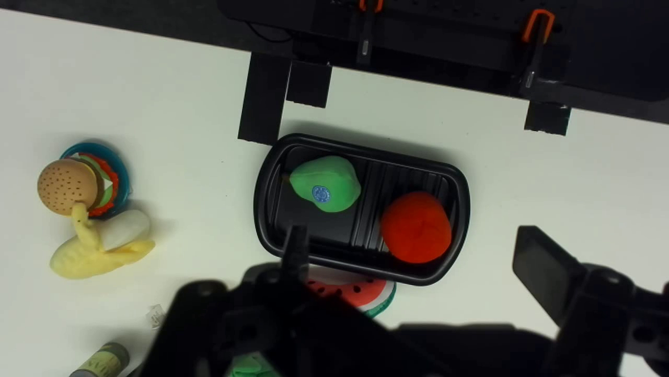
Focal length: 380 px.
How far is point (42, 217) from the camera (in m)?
0.513
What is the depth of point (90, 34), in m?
0.473
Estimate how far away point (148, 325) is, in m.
0.532
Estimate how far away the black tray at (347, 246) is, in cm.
45.4
